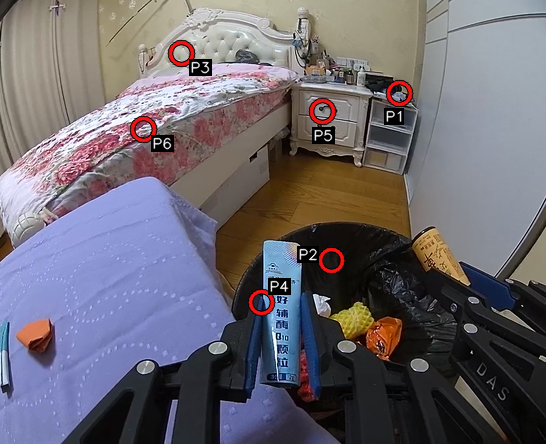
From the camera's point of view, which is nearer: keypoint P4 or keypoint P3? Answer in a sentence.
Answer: Between keypoint P4 and keypoint P3, the one that comes first in depth is keypoint P4.
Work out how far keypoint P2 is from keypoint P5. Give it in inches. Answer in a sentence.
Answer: distance from keypoint P2 to keypoint P5 is roughly 54.8 inches
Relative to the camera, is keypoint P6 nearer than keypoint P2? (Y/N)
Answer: N
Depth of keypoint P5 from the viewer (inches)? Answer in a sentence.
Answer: The camera depth at keypoint P5 is 57.1 inches.
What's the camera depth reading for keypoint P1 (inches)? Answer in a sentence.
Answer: The range from the camera to keypoint P1 is 48.7 inches.
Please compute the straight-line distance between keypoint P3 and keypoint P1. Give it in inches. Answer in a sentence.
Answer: distance from keypoint P3 to keypoint P1 is roughly 77.0 inches
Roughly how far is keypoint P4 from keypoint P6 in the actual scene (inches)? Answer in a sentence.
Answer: In the real scene, keypoint P4 and keypoint P6 are separated by 26.9 inches, point to point.
